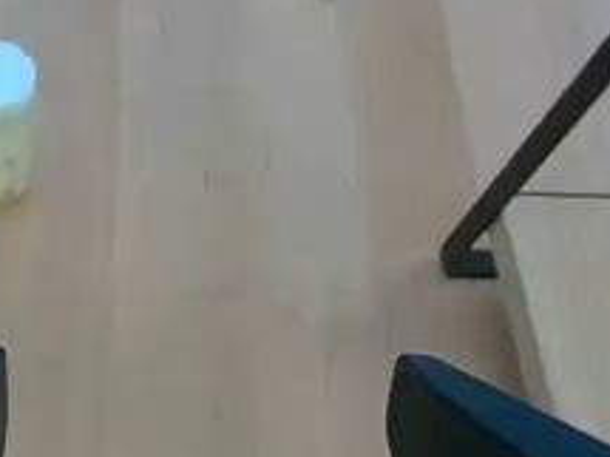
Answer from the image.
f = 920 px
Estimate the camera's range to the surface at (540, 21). Roughly 441 mm
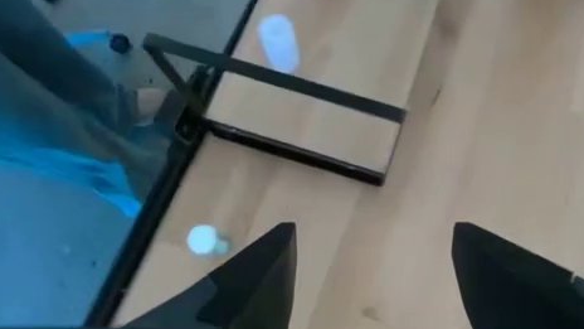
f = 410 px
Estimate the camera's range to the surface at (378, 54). Roughly 432 mm
